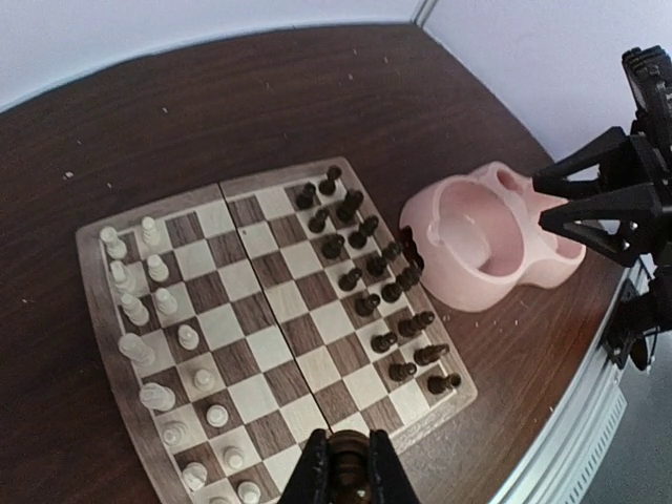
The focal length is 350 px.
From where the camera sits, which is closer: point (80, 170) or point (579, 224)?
point (579, 224)

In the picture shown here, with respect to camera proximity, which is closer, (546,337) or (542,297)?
(546,337)

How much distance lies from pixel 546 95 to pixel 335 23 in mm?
453

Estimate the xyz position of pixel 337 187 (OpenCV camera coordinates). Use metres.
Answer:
(-0.008, -0.077, 0.357)

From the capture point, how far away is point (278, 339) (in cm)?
27.2

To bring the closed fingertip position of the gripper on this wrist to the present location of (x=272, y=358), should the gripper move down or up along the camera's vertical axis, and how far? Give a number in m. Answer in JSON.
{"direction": "down", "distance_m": 0.021}

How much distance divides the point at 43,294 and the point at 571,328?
0.620 m

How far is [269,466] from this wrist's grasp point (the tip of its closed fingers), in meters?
0.175

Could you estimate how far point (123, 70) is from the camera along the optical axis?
371mm

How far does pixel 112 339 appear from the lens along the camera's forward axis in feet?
0.747

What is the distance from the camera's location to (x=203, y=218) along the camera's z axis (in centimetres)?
29.4

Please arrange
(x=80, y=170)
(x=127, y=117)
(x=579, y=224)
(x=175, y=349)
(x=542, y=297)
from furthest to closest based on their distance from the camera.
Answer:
(x=542, y=297) > (x=127, y=117) > (x=80, y=170) > (x=175, y=349) > (x=579, y=224)

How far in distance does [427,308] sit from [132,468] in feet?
0.976

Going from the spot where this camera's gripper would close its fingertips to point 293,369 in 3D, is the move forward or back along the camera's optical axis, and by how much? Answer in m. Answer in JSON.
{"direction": "forward", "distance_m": 0.172}

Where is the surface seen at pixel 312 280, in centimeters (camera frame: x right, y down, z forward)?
(-2.8, 1.6, 30.4)

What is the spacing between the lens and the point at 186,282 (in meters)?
0.266

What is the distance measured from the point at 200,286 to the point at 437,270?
0.226 metres

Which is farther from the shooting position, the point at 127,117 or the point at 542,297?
the point at 542,297

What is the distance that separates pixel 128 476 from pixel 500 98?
0.892 metres

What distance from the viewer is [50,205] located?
271mm

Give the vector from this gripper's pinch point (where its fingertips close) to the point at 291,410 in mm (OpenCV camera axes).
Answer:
(-42, 59, 158)

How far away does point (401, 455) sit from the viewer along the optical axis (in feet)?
0.930

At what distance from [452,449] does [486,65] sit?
0.764 meters

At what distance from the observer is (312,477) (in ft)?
0.223

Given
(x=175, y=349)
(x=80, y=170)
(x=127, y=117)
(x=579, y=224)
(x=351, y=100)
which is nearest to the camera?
(x=579, y=224)

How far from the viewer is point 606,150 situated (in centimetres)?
18.8

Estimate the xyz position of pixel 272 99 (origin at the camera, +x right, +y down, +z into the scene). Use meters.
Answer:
(-0.095, -0.213, 0.422)
